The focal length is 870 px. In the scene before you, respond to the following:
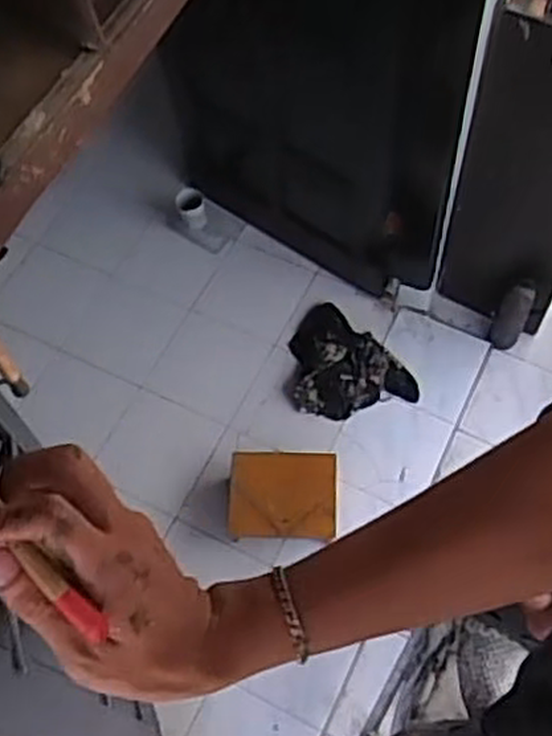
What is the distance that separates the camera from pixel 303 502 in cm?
220.4

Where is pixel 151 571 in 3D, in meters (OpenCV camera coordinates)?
(-0.058, 0.095, 0.423)

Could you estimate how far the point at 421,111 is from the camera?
6.800ft

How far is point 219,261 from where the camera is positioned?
2.710 meters

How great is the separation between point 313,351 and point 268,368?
0.140 m

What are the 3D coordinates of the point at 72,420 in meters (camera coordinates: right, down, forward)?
(-0.558, 0.140, 2.444)

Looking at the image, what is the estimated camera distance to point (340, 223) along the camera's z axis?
237.8 centimetres

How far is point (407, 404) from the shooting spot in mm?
2401

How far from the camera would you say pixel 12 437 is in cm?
166.4

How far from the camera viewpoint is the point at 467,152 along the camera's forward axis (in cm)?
191.9

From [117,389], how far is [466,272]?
1027mm

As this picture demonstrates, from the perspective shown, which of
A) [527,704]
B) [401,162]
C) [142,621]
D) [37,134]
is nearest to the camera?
[142,621]

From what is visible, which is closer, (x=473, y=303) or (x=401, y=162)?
(x=401, y=162)

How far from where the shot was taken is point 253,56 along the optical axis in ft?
6.844

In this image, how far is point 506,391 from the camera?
2.398 meters

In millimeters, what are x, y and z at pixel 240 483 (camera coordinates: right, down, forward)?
(-88, 289, 2234)

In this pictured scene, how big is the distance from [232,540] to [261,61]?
3.985 ft

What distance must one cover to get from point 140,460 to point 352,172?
0.959 meters

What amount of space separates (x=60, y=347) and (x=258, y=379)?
0.577 m

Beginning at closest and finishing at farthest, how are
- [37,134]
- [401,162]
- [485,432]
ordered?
[37,134] < [401,162] < [485,432]

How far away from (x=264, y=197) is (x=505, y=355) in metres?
0.805

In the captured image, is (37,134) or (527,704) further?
(527,704)

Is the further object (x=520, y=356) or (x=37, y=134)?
(x=520, y=356)
